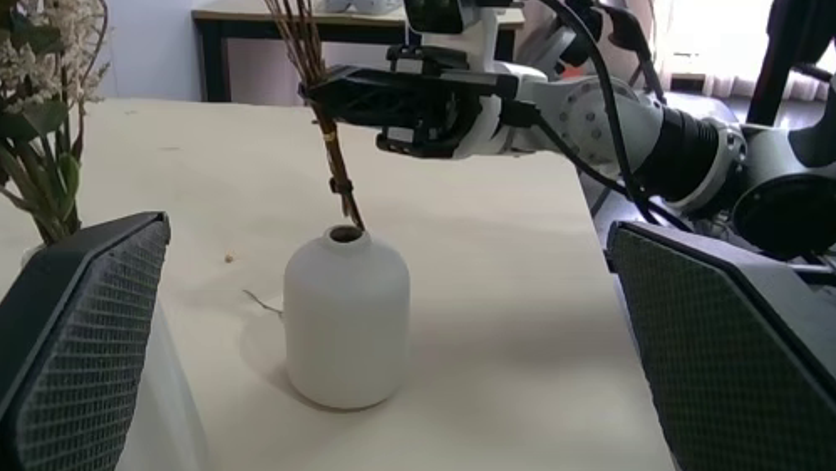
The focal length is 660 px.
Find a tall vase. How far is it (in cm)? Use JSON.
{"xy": [347, 279], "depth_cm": 34.9}
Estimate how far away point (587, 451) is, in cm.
35.5
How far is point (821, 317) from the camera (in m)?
0.067
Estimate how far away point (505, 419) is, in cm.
37.7
